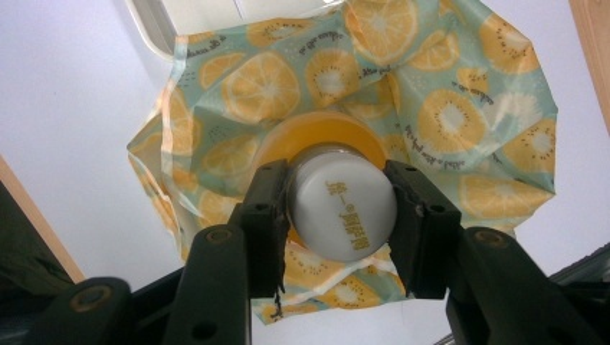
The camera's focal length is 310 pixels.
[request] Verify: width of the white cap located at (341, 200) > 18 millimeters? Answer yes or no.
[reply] yes
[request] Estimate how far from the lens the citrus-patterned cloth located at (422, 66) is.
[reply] around 227 millimeters
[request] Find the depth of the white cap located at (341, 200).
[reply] around 89 millimeters
